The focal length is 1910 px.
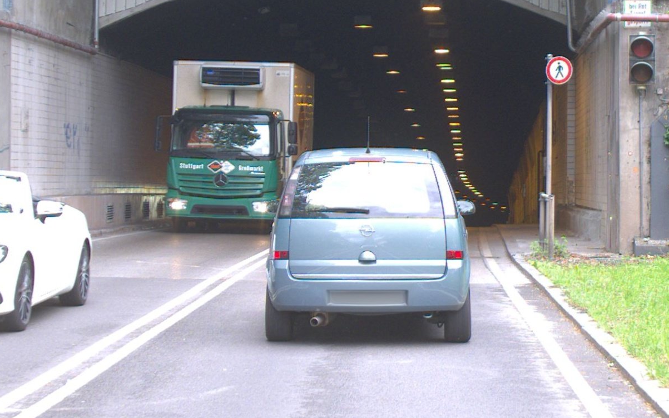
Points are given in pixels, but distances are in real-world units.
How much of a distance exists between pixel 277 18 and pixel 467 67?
54.0 feet

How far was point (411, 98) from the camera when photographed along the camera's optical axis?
7979 cm

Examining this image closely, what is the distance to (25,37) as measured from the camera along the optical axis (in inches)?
1269

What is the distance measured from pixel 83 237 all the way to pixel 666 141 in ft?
41.5

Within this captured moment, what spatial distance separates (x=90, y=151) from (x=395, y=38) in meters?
20.0

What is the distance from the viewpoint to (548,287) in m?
22.8

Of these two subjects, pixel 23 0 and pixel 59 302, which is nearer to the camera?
pixel 59 302

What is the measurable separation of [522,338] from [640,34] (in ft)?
42.3

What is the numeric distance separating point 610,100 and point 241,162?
782 centimetres

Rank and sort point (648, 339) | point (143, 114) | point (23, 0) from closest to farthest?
point (648, 339), point (23, 0), point (143, 114)

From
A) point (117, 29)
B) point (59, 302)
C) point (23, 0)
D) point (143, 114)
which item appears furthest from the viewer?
point (143, 114)

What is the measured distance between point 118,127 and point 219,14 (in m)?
4.36

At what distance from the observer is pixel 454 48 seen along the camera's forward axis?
5241 cm

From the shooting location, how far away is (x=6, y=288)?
53.8 feet

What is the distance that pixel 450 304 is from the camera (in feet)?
47.7

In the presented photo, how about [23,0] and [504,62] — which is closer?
[23,0]

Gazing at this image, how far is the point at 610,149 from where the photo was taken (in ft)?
114

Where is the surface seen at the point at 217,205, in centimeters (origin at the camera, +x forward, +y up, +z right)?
(3852, 7, -236)

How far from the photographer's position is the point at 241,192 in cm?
3848

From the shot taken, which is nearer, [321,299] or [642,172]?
[321,299]

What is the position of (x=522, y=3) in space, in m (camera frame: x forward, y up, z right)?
(38.37, 4.13, 3.79)

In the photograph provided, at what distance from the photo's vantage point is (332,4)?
150 feet

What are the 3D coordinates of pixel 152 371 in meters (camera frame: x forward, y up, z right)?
(13.67, -1.15, -1.31)
